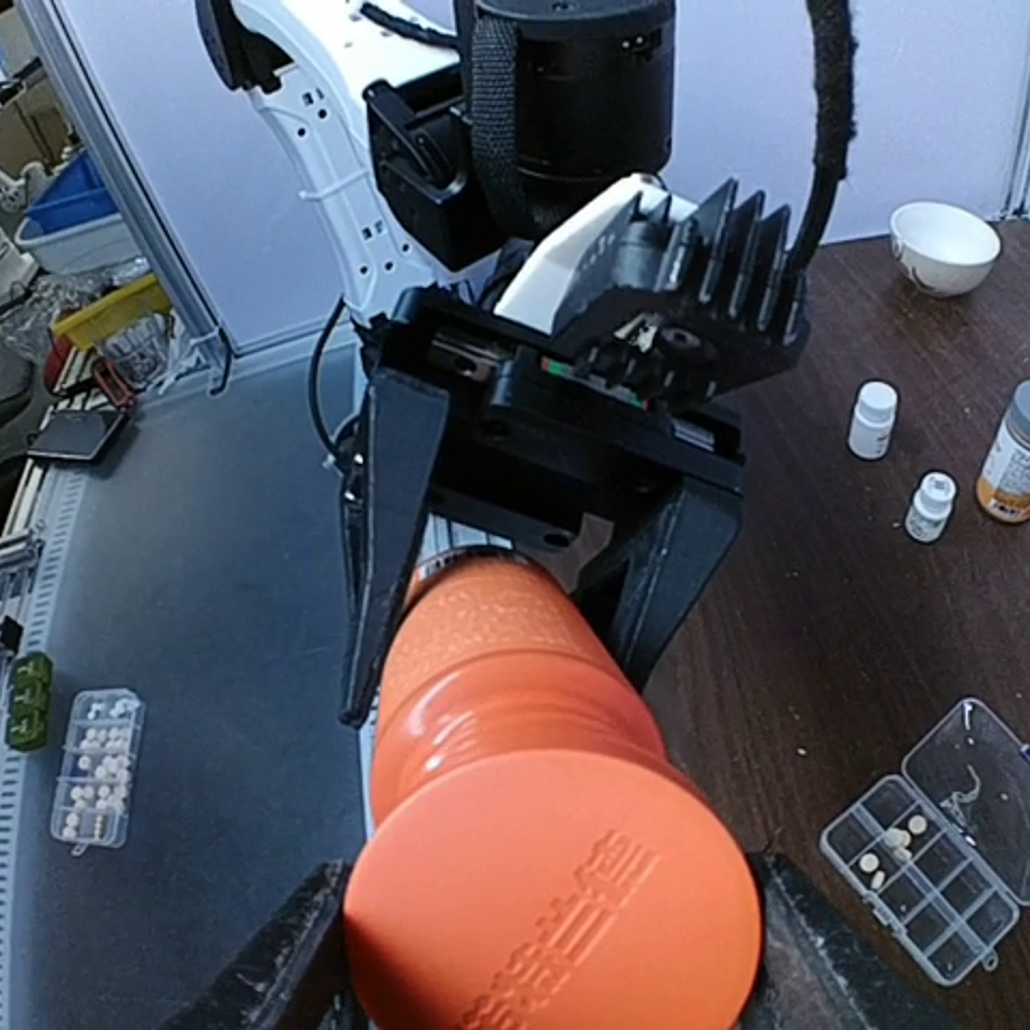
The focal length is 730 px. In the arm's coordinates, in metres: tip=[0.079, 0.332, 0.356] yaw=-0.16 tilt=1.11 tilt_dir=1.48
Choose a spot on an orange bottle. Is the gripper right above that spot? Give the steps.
Orange bottle: at (550, 880)
Spot straight below the gripper: (556, 899)
Gap right in the picture ≈ 0.002 m
Gap up in the picture ≈ -0.002 m
Picture right, in the arm's axes = (cos(yaw), sin(yaw)) = (cos(-0.16), sin(-0.16)) = (0.987, -0.159)
Picture up, in the arm's axes = (-sin(yaw), cos(yaw)) = (0.159, 0.987)
Move = gap right · picture right + gap up · picture up = 0.002 · (0.987, -0.159) + (-0.002) · (0.159, 0.987) = (0.002, -0.002) m
Target = tip + move = (0.079, 0.332) + (0.002, -0.002) = (0.081, 0.330) m
Distance to move = √(0.002² + (-0.002)²) = 0.003 m
Lined up (within 0.02 m)? 0.003 < 0.02, so yes
